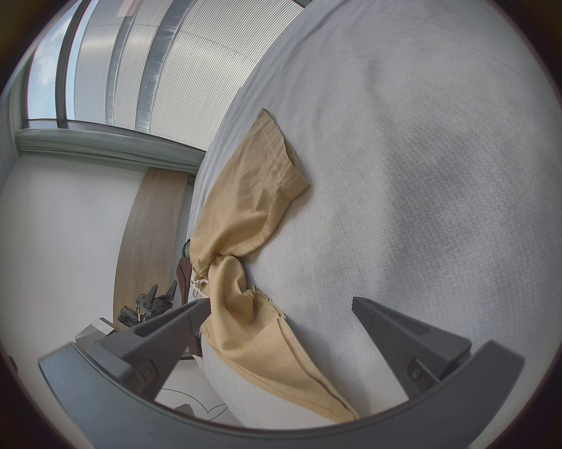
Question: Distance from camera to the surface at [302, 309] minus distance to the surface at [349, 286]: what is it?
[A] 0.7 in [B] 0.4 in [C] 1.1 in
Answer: [C] 1.1 in

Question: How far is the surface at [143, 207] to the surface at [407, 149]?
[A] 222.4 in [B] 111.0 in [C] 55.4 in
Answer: [C] 55.4 in

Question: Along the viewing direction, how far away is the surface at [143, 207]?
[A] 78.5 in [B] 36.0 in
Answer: [B] 36.0 in

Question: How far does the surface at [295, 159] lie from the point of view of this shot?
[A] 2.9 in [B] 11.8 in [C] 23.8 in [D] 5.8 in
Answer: [D] 5.8 in

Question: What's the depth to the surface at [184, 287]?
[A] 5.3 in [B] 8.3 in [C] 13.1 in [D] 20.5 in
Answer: [D] 20.5 in

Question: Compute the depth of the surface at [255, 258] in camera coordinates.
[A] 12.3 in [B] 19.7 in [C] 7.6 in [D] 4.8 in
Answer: [C] 7.6 in

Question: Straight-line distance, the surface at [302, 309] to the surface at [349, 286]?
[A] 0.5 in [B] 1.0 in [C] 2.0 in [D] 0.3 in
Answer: [C] 2.0 in

